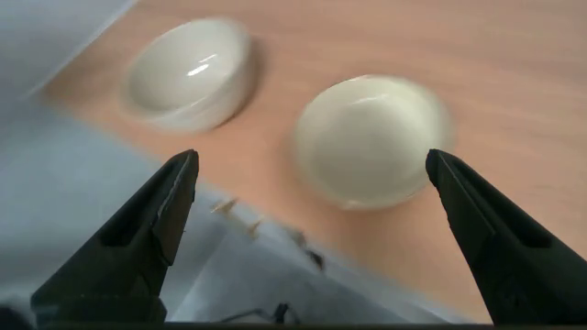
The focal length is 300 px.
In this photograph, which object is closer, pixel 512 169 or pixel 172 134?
pixel 512 169

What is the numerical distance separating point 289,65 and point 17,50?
45.3cm

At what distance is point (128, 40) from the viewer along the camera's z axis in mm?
512

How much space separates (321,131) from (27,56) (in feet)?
1.71

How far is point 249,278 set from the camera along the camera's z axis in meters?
1.04

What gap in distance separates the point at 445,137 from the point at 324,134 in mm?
115

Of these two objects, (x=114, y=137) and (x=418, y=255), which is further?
(x=114, y=137)

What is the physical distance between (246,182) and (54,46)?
472 millimetres

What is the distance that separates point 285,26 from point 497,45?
0.27 meters

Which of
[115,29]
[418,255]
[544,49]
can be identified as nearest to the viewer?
[418,255]

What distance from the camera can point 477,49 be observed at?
1.104 ft

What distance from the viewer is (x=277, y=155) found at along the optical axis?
1.038 ft

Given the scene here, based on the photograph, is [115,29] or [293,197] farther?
[115,29]

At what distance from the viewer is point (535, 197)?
23.7cm

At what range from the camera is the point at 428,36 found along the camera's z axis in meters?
0.36

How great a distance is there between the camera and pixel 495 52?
0.33 meters

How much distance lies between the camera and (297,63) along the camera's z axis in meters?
0.39

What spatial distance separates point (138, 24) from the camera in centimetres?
53.6

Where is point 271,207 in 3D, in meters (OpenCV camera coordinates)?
(-0.020, 0.043, 0.297)

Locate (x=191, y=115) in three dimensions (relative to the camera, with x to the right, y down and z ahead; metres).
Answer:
(-0.107, -0.052, 0.322)

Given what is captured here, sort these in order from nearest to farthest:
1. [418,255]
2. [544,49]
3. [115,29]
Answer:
[418,255] < [544,49] < [115,29]

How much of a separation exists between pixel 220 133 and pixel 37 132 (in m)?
0.42

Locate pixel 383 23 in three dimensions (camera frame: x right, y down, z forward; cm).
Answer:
(12.1, -18.4, 39.4)
